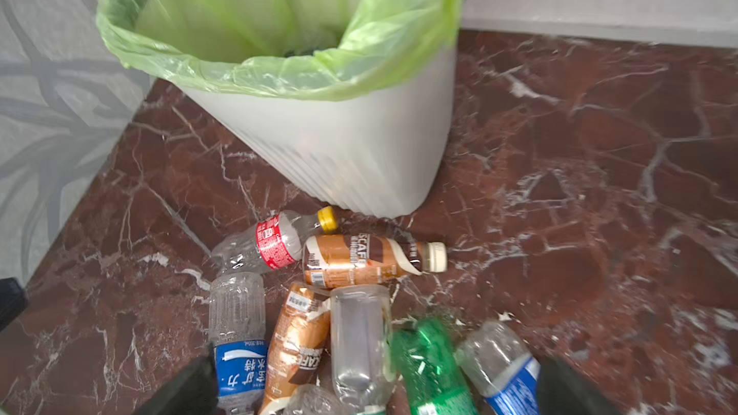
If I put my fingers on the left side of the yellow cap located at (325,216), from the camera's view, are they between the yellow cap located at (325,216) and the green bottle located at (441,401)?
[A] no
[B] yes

[A] no

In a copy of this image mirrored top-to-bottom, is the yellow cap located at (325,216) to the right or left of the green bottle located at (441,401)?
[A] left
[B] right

[A] left

